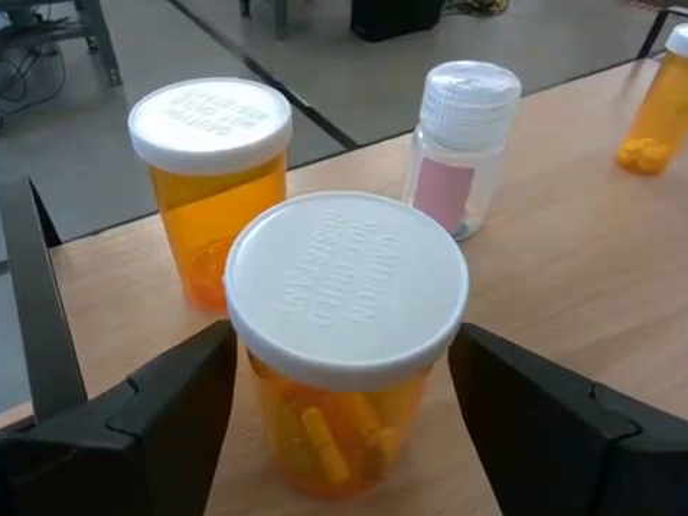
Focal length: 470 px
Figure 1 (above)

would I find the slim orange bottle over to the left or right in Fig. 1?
right
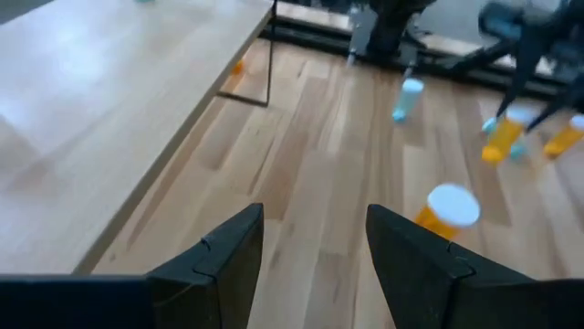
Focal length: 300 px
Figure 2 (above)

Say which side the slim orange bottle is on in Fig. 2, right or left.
right
